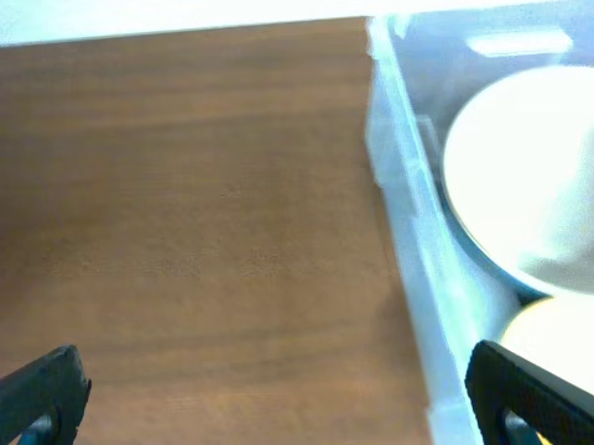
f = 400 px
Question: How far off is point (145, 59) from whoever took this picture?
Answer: Close to 48.4 centimetres.

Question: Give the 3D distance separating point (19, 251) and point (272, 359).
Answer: It comes to 26.4 centimetres.

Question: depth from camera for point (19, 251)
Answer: About 37.2 centimetres from the camera.

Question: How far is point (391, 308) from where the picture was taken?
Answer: The depth is 35.4 centimetres.

